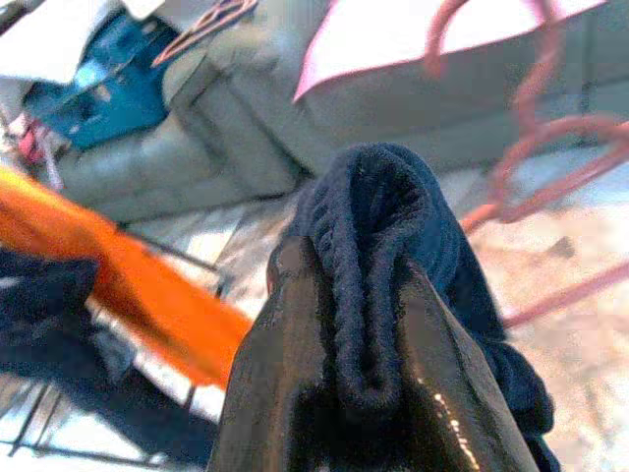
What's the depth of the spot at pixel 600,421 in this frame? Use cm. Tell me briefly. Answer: Somewhere near 62.8 centimetres.
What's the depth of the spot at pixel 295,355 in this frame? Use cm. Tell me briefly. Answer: Somewhere near 5.7 centimetres.
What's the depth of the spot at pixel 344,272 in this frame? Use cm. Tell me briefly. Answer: Somewhere near 6.9 centimetres.
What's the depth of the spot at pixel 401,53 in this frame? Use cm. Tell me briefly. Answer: Somewhere near 73.0 centimetres.
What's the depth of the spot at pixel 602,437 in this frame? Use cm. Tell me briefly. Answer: Somewhere near 61.6 centimetres.
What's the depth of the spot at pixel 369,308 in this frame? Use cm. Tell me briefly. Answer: Somewhere near 6.5 centimetres.
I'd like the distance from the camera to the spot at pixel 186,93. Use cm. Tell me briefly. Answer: That's 102.2 centimetres.
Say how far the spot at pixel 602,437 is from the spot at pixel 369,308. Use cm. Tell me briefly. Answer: Best guess: 76.7 centimetres.
